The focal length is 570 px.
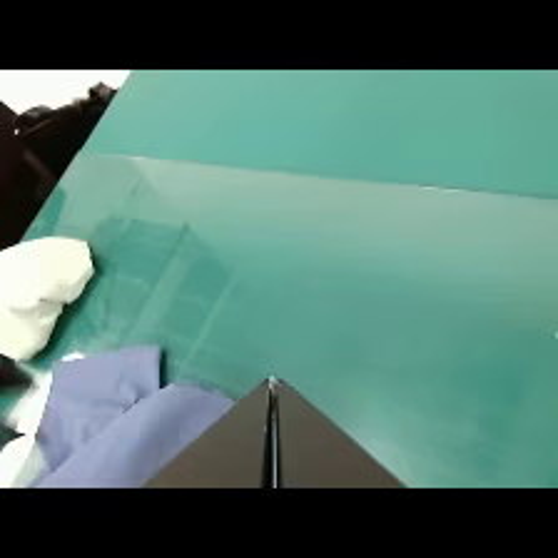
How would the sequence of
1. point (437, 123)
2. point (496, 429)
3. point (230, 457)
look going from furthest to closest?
point (437, 123) → point (496, 429) → point (230, 457)

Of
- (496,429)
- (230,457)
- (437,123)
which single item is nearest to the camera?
(230,457)

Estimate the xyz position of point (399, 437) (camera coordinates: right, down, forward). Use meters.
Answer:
(0.149, 0.120, 0.540)

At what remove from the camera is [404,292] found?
60.7cm

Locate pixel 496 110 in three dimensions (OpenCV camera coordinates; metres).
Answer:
(0.295, -0.231, 0.665)

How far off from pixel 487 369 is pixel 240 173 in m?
0.44

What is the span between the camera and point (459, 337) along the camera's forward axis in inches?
21.93

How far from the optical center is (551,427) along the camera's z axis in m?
0.49

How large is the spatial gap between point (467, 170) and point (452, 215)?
6.1 cm

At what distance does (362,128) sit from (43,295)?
0.49 metres

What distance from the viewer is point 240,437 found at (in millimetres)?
125

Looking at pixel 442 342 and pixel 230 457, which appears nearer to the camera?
pixel 230 457

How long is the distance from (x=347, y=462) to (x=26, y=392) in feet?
2.53

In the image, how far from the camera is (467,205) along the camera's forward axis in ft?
2.05

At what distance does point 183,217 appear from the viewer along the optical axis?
82.2 centimetres

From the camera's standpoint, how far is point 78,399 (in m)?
0.74

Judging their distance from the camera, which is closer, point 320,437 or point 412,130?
point 320,437

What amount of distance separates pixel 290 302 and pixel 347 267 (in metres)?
0.08

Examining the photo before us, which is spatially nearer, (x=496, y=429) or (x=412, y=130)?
(x=496, y=429)

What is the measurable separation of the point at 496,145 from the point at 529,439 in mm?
335

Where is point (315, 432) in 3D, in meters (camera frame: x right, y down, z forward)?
(0.016, 0.027, 0.127)

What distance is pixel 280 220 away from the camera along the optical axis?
2.418 feet

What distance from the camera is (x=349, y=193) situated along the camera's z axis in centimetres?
70.6
